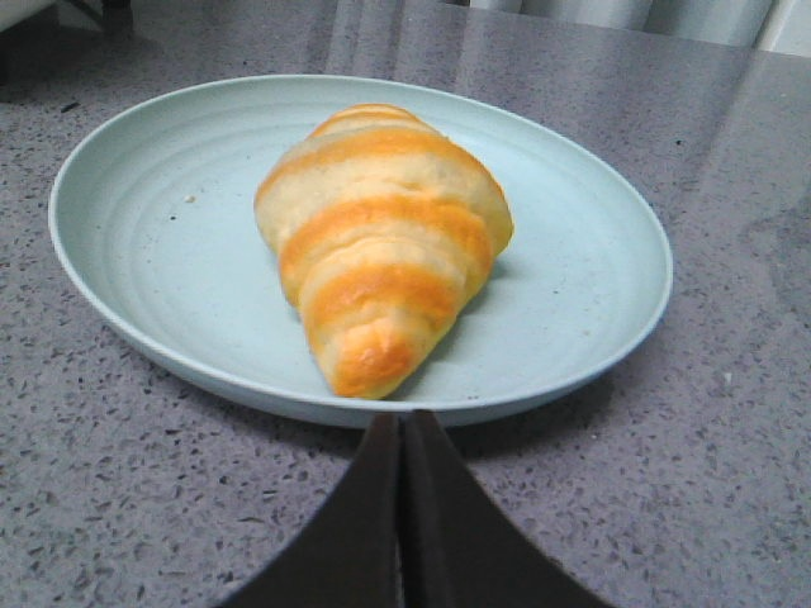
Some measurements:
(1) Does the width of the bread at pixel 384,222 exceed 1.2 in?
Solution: yes
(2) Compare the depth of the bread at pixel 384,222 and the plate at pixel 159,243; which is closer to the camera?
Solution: the bread
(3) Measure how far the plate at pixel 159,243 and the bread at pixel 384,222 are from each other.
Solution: 88 mm
